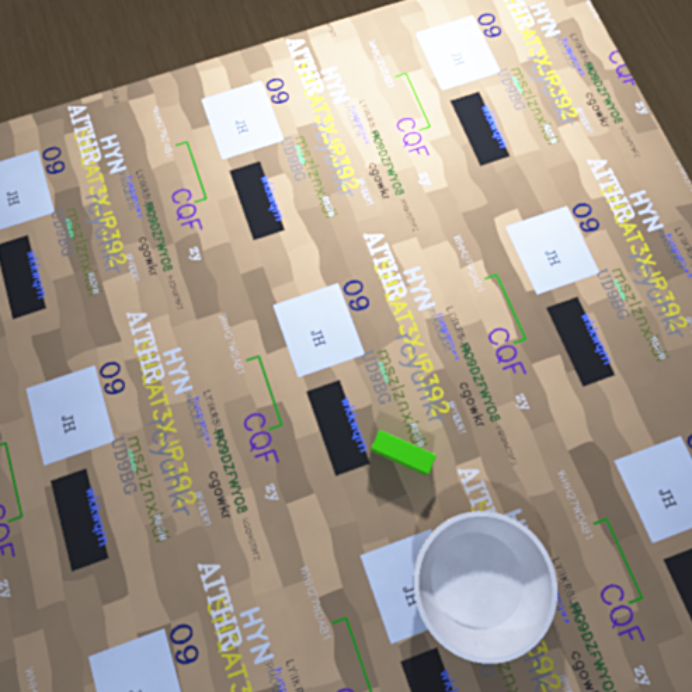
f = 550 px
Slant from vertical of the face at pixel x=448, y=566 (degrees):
90°
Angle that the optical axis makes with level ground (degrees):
75°
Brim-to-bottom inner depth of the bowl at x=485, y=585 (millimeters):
29 mm
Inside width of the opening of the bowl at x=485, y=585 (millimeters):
116 mm
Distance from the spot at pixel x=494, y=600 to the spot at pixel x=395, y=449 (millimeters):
162 mm
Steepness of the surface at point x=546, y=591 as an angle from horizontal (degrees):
69°
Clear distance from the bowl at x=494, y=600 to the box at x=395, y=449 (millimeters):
43 mm
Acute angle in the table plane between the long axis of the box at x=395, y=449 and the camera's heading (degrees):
69°
